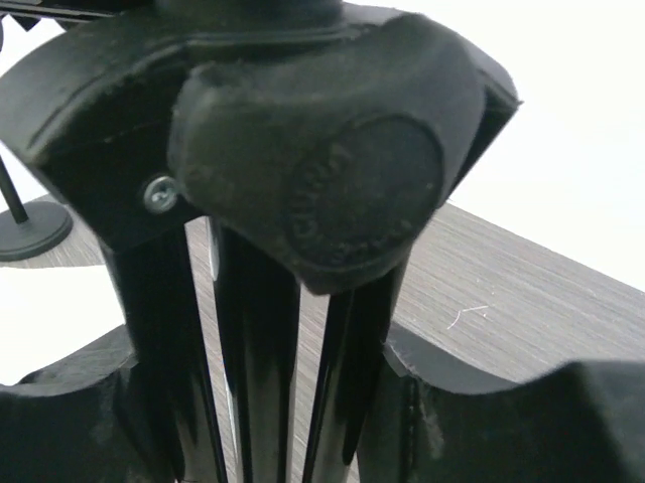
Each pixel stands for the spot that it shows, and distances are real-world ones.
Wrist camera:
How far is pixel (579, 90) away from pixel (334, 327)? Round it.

about 0.49 m

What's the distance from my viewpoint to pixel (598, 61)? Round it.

about 0.45 m

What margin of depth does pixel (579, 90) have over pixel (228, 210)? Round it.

about 0.41 m

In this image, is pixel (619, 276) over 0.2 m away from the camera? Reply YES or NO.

YES

